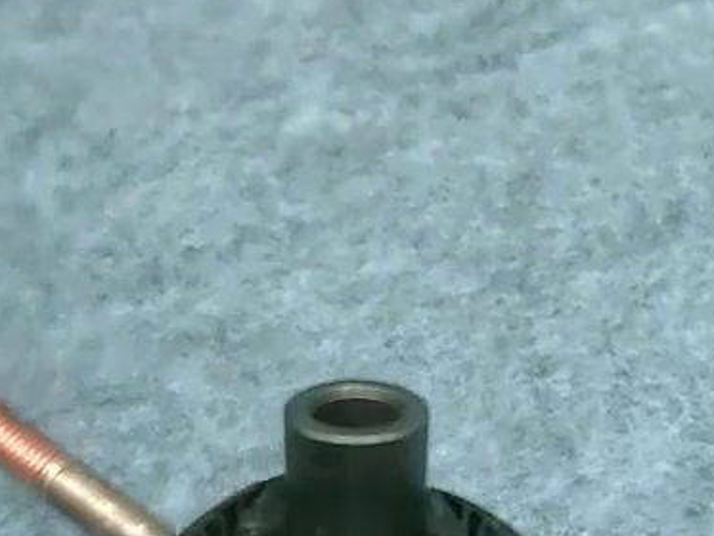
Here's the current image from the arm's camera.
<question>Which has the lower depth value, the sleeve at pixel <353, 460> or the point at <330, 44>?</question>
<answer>Going with the sleeve at pixel <353, 460>.</answer>
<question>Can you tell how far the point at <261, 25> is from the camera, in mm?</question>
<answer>It's about 175 millimeters away.</answer>
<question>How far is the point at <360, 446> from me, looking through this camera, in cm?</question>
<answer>Depth: 10.1 centimeters.</answer>
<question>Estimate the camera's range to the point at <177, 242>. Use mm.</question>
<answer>Approximately 174 millimeters.</answer>
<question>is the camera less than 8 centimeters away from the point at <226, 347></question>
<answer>Nope</answer>
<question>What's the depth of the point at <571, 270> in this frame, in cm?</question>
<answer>16.4 centimeters.</answer>
